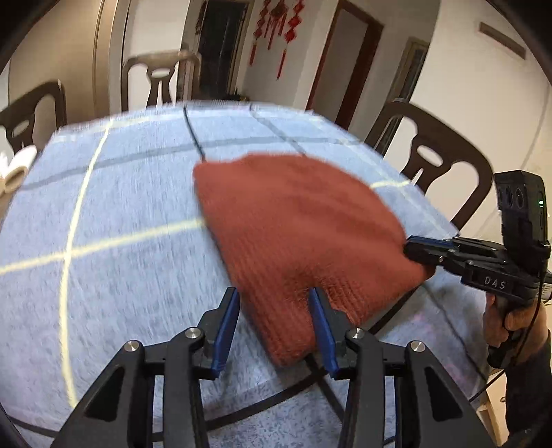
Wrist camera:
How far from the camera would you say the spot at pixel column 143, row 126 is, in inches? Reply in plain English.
In this image, the depth of the spot at pixel column 143, row 126 is roughly 12.0 inches.

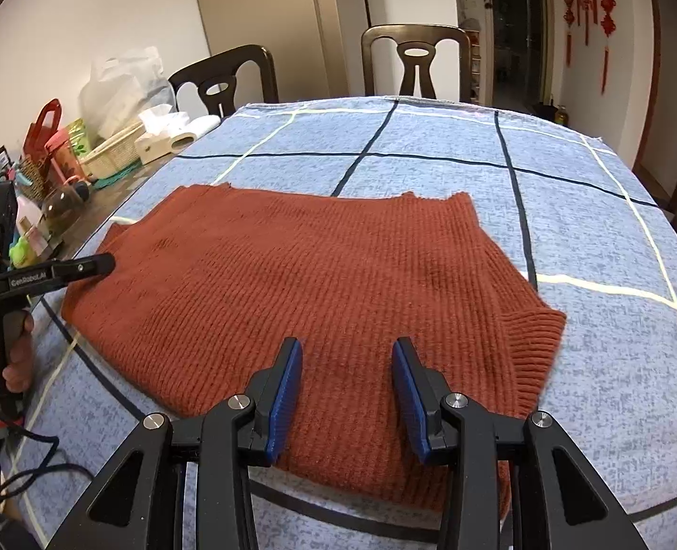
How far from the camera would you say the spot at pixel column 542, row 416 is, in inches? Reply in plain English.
In this image, the depth of the spot at pixel column 542, row 416 is roughly 2.5 inches.

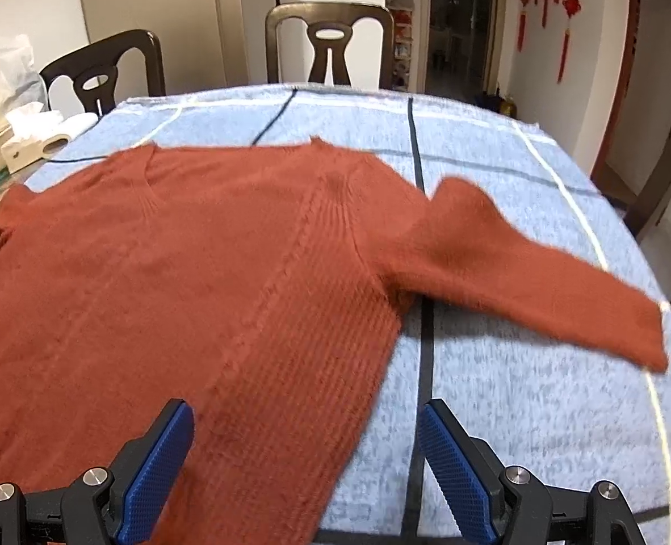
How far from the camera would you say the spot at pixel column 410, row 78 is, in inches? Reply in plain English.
In this image, the depth of the spot at pixel column 410, row 78 is roughly 112.6 inches.

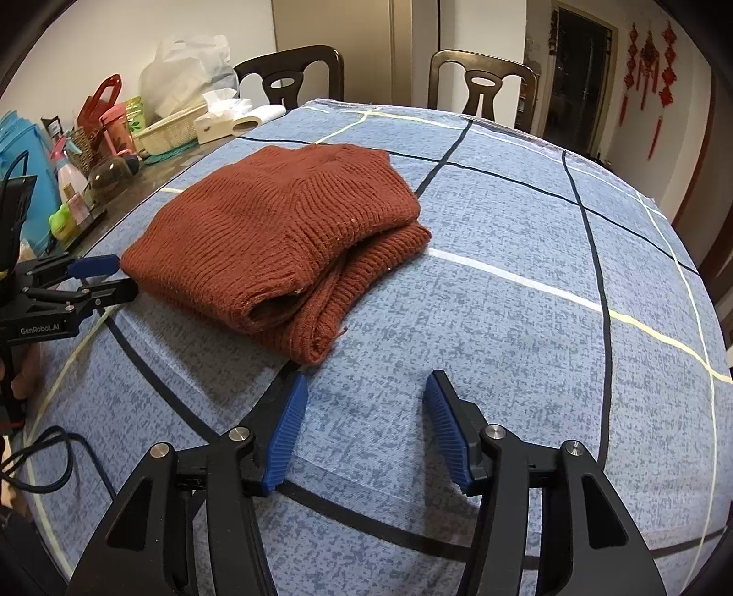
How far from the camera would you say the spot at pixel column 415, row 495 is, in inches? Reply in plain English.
In this image, the depth of the spot at pixel column 415, row 495 is roughly 3.6 inches.

